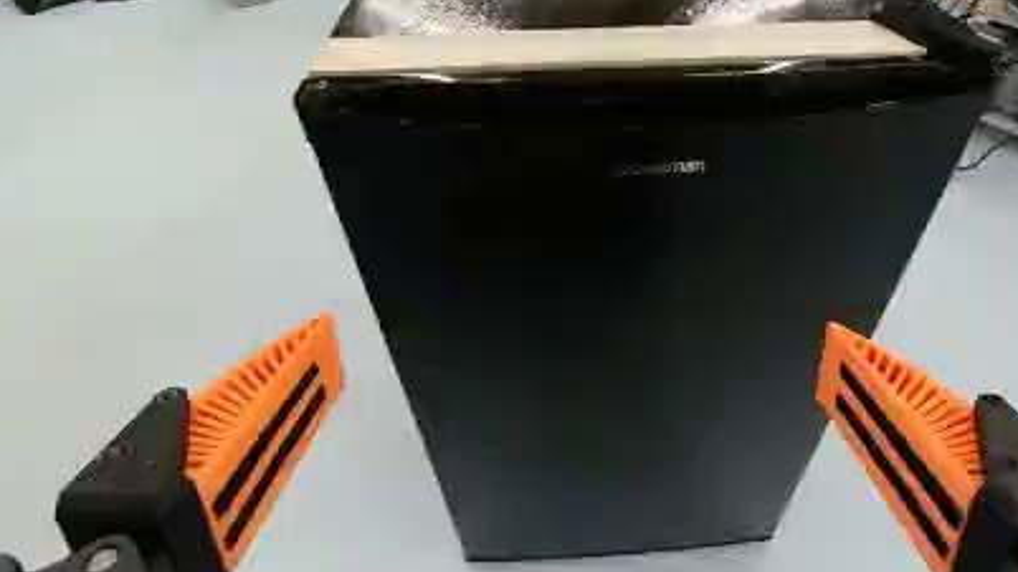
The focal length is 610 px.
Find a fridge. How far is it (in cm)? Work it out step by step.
Position in the image: (626, 307)
Edge pixels: (349, 241), (933, 213)
Size in pixels = √((933 - 349)² + (241 - 213)²) = 585 px
Physical size ≈ 47.1 cm
Distance = focal length · physical size / size in pixels = 610 · 47.1 / 585 = 49.1 cm
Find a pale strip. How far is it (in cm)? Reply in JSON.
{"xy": [616, 46], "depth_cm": 44.1}
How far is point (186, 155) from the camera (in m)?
1.731
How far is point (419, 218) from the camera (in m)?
0.464
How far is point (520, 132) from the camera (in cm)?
41.7
